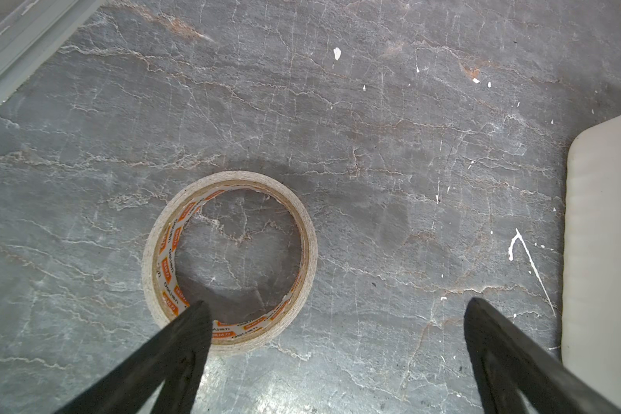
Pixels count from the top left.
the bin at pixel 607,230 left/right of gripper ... right
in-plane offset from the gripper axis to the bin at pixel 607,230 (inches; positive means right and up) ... (7.7, -1.2)
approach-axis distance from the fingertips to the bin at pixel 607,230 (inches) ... 3.5
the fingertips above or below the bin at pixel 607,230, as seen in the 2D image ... below
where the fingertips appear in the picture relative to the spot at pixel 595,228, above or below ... below
